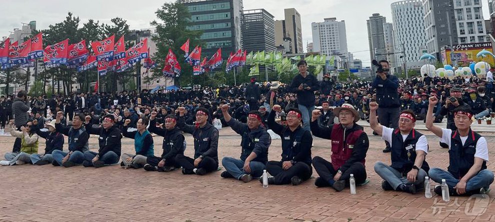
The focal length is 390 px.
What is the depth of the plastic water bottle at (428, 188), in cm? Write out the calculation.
Edge pixels: (425, 176), (428, 198)
Physical size ≈ 29.1 cm
Size in pixels = √((428 - 425)² + (198 - 176)²) = 22 px
Depth = focal length · physical size / size in pixels = 390 · 29.1 / 22 = 515.9 cm
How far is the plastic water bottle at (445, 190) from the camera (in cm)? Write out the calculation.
Edge pixels: (443, 178), (446, 201)
Physical size ≈ 29.2 cm
Size in pixels = √((446 - 443)² + (201 - 178)²) = 23 px
Depth = focal length · physical size / size in pixels = 390 · 29.2 / 23 = 495.1 cm
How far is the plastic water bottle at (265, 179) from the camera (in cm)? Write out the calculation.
Edge pixels: (264, 169), (265, 187)
Physical size ≈ 29.7 cm
Size in pixels = √((265 - 264)² + (187 - 169)²) = 18 px
Depth = focal length · physical size / size in pixels = 390 · 29.7 / 18 = 643.5 cm
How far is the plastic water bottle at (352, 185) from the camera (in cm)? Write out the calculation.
Edge pixels: (351, 173), (353, 194)
Physical size ≈ 29.4 cm
Size in pixels = √((353 - 351)² + (194 - 173)²) = 21 px
Depth = focal length · physical size / size in pixels = 390 · 29.4 / 21 = 546.0 cm
